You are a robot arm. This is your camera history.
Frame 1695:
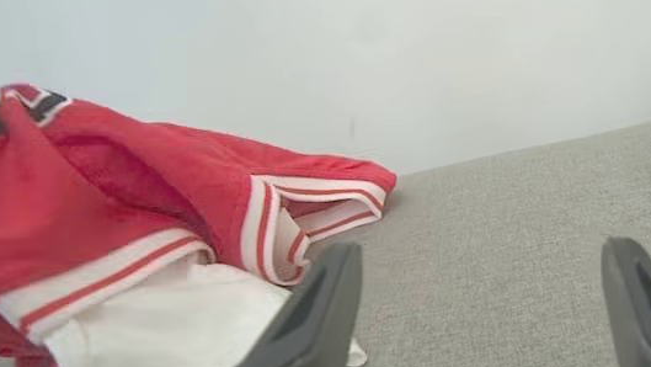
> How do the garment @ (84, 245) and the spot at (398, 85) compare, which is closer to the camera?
The garment @ (84, 245)
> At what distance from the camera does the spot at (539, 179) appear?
37.3 cm
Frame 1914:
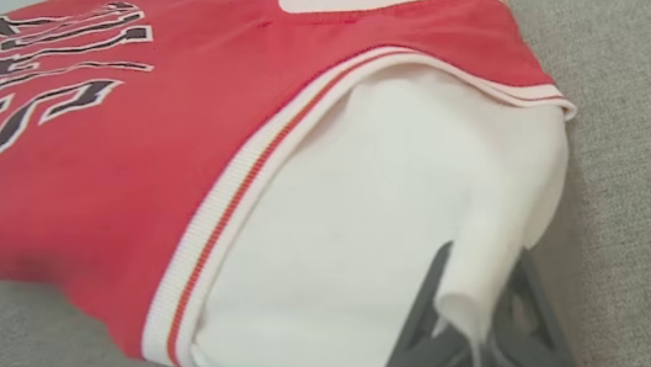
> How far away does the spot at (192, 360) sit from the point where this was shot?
15.6 cm
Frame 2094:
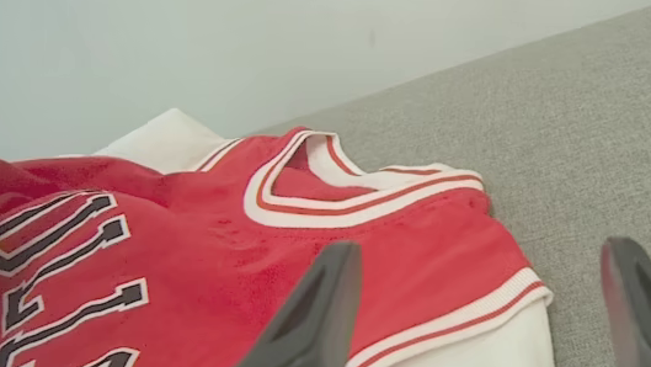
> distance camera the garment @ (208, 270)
27.0 cm
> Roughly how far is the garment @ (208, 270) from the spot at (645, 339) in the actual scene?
21.5 cm
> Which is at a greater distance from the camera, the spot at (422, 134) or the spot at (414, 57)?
The spot at (414, 57)
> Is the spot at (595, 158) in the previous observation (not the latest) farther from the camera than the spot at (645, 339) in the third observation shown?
Yes
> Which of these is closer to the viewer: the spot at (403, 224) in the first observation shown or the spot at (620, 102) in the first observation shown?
The spot at (403, 224) in the first observation shown
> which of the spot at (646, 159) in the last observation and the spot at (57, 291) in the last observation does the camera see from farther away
The spot at (57, 291) in the last observation
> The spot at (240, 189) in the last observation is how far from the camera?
34.5 cm
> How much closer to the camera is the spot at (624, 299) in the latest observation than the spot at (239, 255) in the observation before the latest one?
7.5 cm
